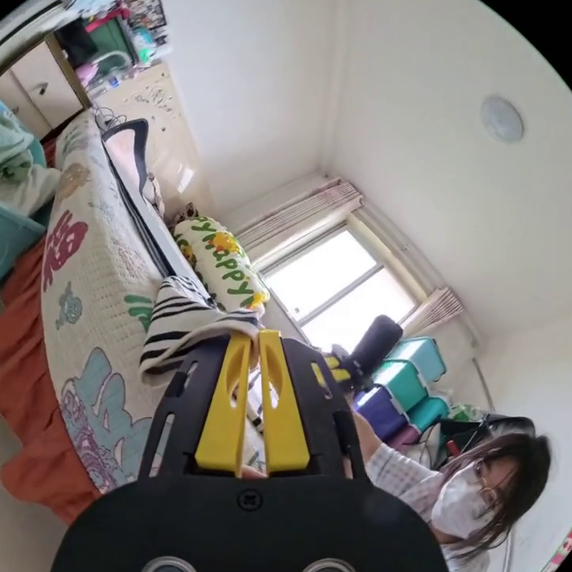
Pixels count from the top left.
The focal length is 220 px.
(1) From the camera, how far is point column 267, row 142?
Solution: 2.32 m
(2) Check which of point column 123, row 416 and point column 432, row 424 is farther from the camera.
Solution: point column 432, row 424
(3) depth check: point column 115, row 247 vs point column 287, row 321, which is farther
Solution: point column 287, row 321
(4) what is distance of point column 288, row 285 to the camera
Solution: 2.78 m
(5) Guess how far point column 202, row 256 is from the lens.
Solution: 1.78 m
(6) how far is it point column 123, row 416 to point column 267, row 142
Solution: 2.81 m
